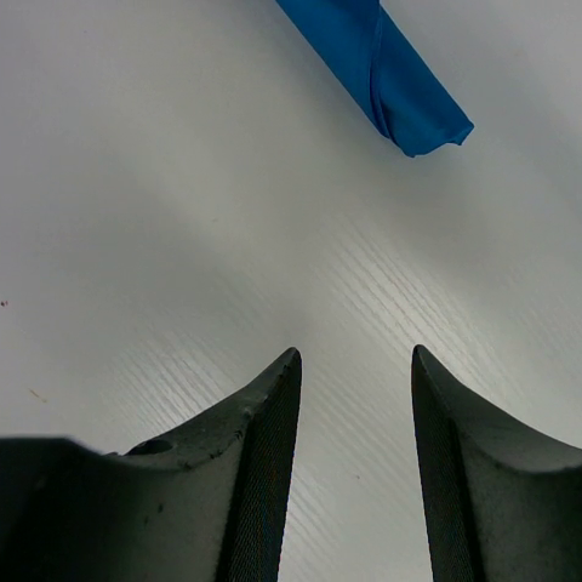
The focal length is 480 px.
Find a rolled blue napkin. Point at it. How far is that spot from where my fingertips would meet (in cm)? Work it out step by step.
Where the fingertips would meet: pixel (351, 352), depth ≈ 14.9 cm
Rolled blue napkin: pixel (380, 73), depth ≈ 21.2 cm
Forward = object depth − fingertip depth = 21.2 − 14.9 = 6.3 cm
Right of the fingertips ≈ 1.2 cm
Down from the fingertips ≈ -11.7 cm
Straight-line distance = √(forward² + right² + down²) = √(6.3² + 1.2² + (-11.7)²) = 13.3 cm
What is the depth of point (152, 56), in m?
0.227
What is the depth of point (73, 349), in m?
0.228
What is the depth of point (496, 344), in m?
0.271
